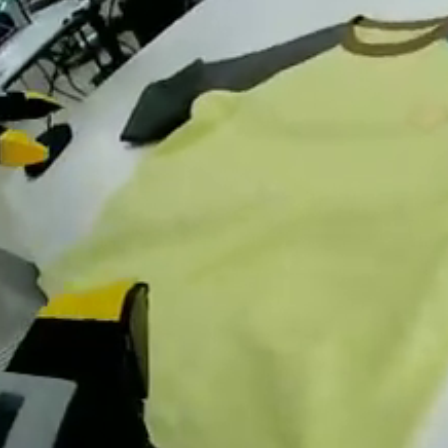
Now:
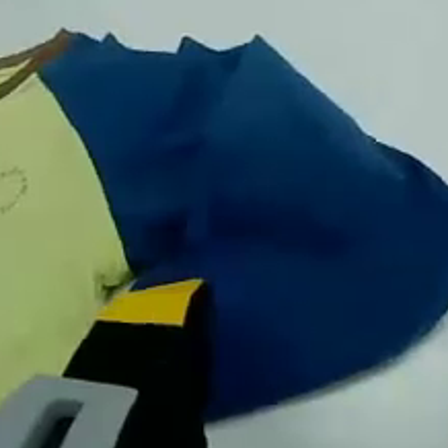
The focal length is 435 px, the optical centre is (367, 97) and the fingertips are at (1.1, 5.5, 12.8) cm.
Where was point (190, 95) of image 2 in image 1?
out of view
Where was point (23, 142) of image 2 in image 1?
[442, 87]
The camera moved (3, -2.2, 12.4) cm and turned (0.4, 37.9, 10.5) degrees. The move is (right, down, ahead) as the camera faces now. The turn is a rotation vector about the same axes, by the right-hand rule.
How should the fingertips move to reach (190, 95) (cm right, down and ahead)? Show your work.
In image 1: out of view, so can't triangulate
Estimated depth ≈ 21.0 cm
Right of the camera ≈ -9.1 cm
Down from the camera ≈ -0.1 cm
From the fingertips = (right, down, depth) − fingertips = (-9.1, -0.1, 21.0) − (1.1, 5.5, 12.8) = (-10.2, -5.6, 8.2) cm
Between the fingers? no
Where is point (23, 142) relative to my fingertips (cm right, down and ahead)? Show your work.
In image 1: (442, 87)
Lens distortion: too large to triangulate
Estimated depth ≈ 18.9 cm
Right of the camera ≈ -19.6 cm
Down from the camera ≈ 2.6 cm
From the fingertips = (right, down, depth) − fingertips = (-19.6, 2.6, 18.9) − (1.1, 5.5, 12.8) = (-20.7, -2.9, 6.1) cm
Between the fingers? no
